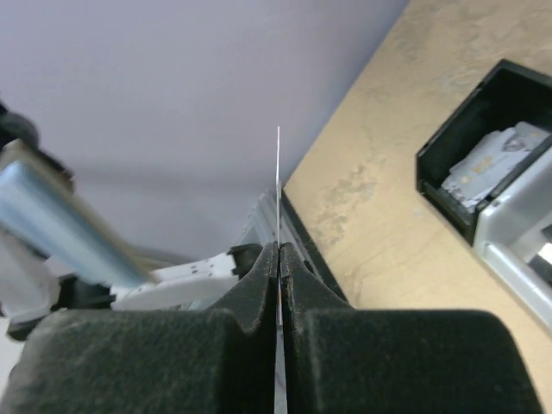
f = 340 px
<question>is the camera less than 30 cm away from the spot at 197,104
Answer yes or no.</question>
<answer>No.</answer>
<question>what depth is the spot at 279,258 at
(in cm)</question>
<answer>12.1 cm.</answer>
<question>What is the distance between the camera and the spot at 332,316 (cm)?</question>
<answer>3.4 cm.</answer>
